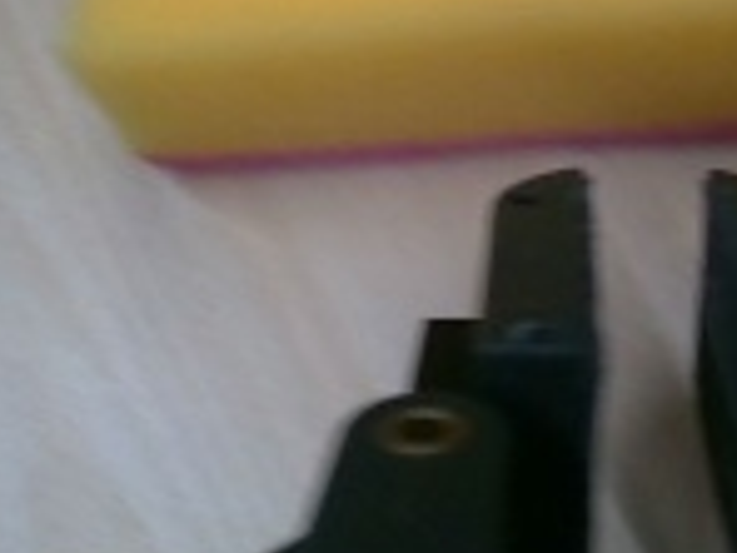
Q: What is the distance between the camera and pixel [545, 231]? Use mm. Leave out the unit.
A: 90
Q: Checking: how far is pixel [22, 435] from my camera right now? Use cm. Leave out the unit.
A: 14.0
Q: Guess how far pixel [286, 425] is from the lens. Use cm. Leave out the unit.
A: 13.2
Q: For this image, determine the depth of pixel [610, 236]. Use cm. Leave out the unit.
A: 12.9
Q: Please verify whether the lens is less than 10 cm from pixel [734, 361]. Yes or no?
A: Yes.
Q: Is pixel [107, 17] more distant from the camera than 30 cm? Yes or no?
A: No.
